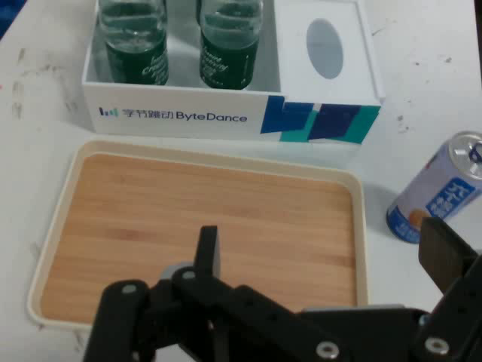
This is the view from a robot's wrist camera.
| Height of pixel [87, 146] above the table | 2 centimetres |
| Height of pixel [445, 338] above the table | 33 centimetres |
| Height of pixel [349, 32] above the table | 8 centimetres |
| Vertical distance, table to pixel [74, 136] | 0 centimetres |
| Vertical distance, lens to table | 42 centimetres |
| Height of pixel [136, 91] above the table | 8 centimetres |
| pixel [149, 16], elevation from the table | 13 centimetres |
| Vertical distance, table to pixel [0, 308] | 0 centimetres |
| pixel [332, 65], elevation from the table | 8 centimetres |
